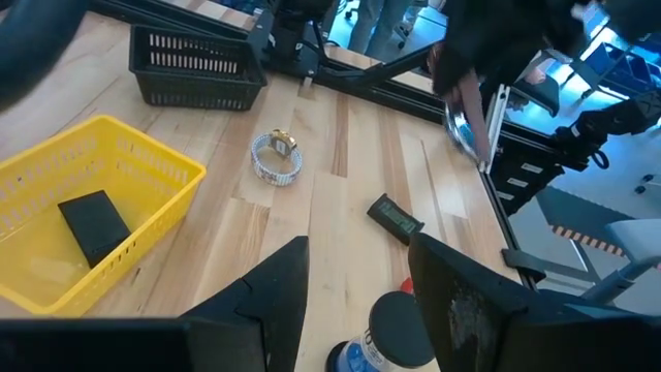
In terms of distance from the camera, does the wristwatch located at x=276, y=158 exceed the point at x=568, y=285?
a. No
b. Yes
a
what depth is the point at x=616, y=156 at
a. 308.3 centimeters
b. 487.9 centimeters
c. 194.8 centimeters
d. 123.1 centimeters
a
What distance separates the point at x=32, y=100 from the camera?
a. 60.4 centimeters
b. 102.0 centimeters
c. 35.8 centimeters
c
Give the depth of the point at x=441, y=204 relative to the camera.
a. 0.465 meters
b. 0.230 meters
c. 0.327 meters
a
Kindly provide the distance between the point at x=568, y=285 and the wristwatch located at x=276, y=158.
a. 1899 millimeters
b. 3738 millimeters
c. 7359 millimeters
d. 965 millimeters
a
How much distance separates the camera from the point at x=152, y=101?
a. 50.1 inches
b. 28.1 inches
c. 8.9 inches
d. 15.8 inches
d
